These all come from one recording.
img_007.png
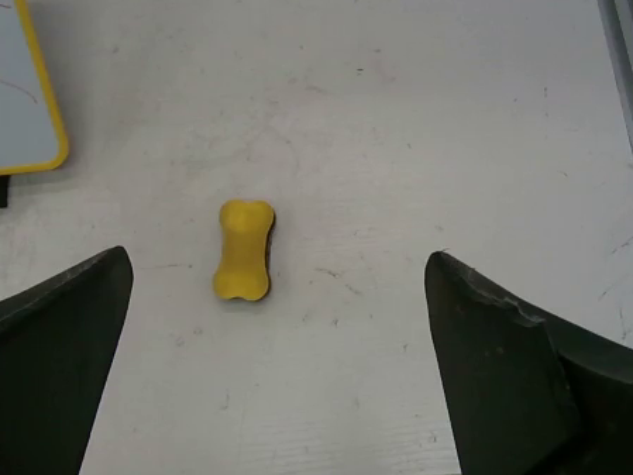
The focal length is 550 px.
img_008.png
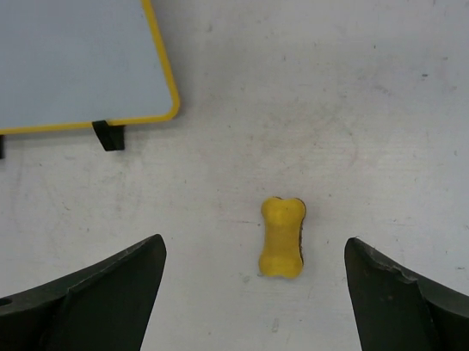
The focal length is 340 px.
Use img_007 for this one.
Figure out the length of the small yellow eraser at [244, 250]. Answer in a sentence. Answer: End to end, the small yellow eraser at [244, 250] spans about 7.0 cm.
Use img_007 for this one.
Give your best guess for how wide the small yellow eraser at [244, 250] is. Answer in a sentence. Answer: The span of the small yellow eraser at [244, 250] from edge to edge is 3.4 cm.
